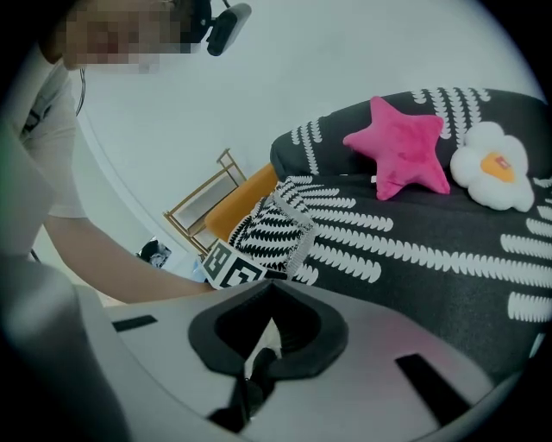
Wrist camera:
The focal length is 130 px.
Looking at this photo, what's the depth of the spot at column 288, row 224? Give it in centimeters. Number only.

48.9

Tell which is farther away: the spot at column 290, row 251 or the spot at column 279, row 154.

spot at column 279, row 154

Which of the spot at column 237, row 185 and the spot at column 340, row 116 is at the front, depth-wise?

spot at column 340, row 116

What is the depth value of the spot at column 218, row 262? Give it in centimeters. Number only.

19.6

The spot at column 199, row 211 is how far from the camera? Give it in centimeters. Number only.

116.7

